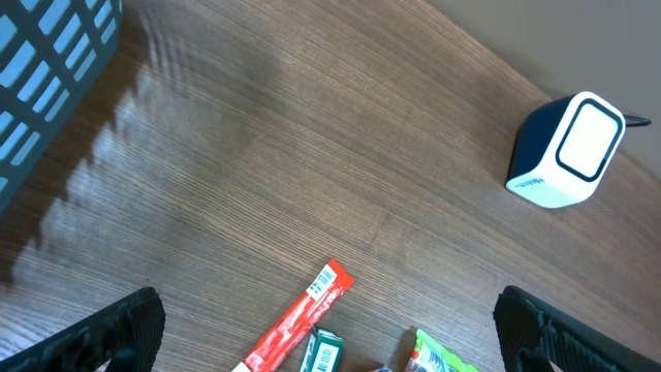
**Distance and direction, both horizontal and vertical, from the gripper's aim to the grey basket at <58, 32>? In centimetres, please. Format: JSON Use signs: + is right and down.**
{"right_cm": -16.3, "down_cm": -6.8}

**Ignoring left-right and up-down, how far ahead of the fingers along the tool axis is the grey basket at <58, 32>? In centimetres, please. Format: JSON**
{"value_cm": 14.9}

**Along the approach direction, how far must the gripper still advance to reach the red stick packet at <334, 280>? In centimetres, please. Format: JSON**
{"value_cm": 18.7}

